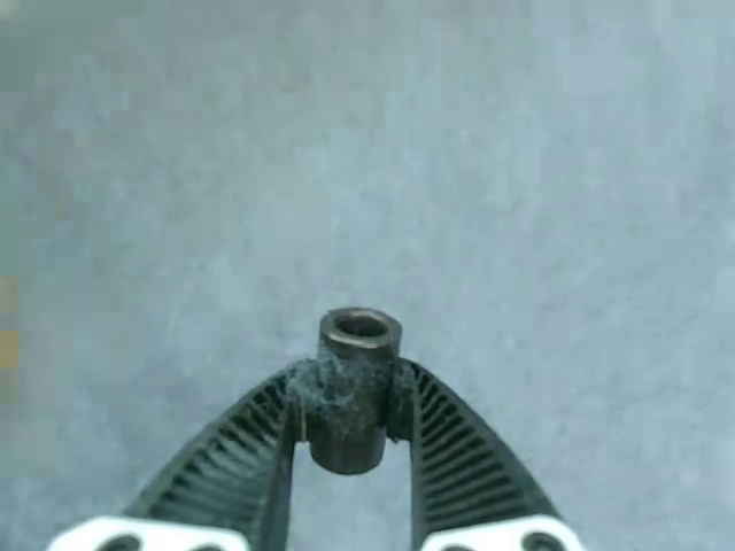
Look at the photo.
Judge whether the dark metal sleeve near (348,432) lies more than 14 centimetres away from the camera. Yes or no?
No
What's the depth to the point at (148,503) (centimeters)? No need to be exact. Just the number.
8
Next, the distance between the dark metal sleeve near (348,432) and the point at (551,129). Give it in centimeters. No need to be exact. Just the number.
15
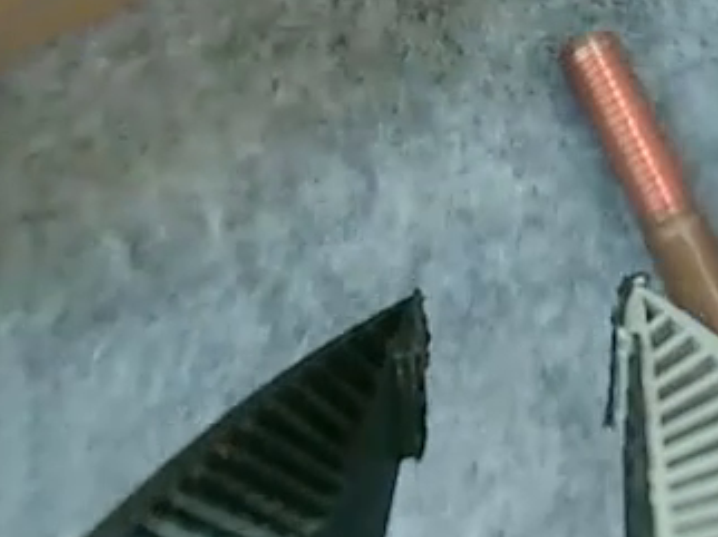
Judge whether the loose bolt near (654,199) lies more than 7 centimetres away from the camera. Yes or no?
Yes
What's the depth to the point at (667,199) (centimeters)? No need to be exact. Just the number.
14
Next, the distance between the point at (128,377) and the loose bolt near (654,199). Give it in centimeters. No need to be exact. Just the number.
9
